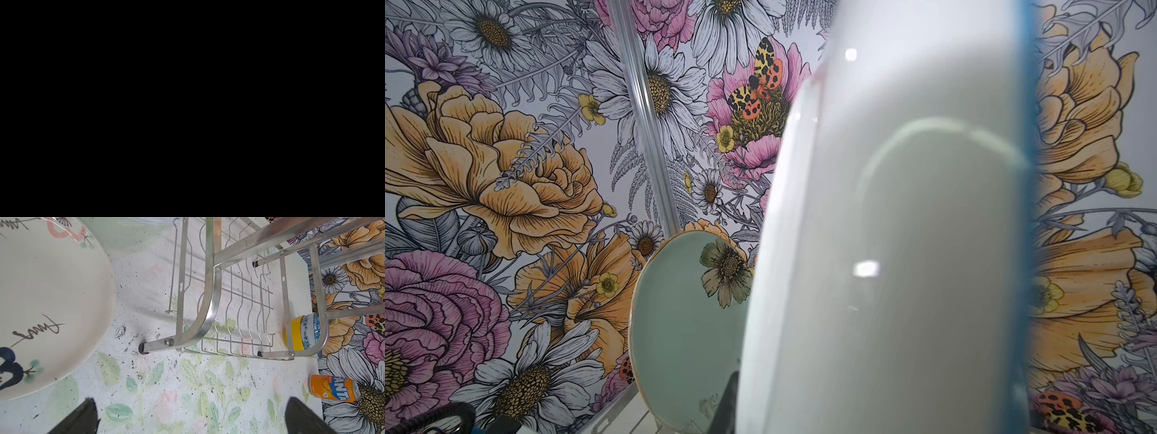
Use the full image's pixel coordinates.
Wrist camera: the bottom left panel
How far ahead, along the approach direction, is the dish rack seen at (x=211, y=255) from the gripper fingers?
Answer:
Roughly 12.2 cm.
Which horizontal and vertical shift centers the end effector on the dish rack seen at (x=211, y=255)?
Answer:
2.1 cm to the right and 4.2 cm up in the tool frame.
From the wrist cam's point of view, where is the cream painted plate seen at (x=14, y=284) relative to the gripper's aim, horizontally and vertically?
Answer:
18.1 cm to the left and 1.3 cm up.
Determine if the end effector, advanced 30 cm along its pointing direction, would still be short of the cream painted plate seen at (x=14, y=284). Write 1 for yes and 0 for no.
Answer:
0
